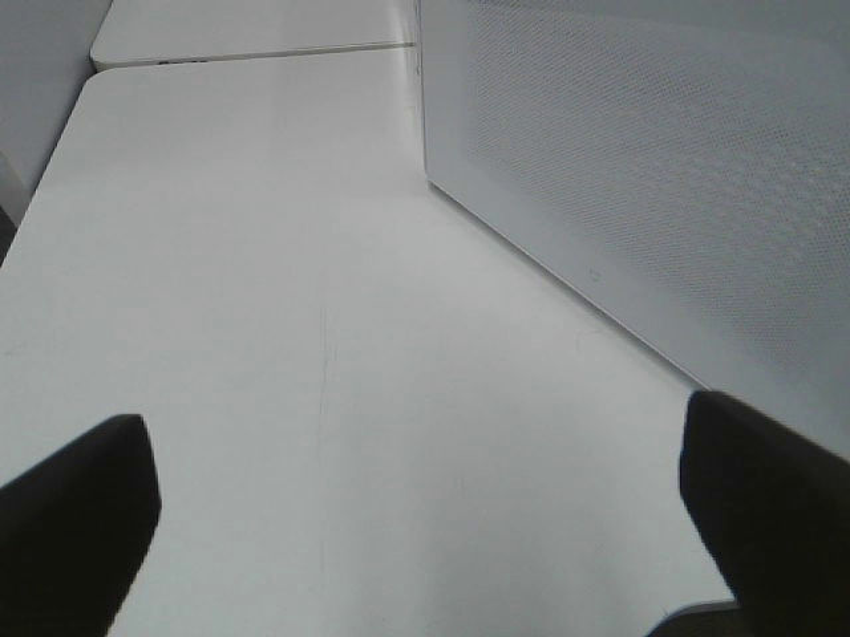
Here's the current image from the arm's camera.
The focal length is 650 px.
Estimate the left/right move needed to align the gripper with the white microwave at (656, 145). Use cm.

12.4 cm right

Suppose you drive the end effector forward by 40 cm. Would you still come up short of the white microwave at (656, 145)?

no

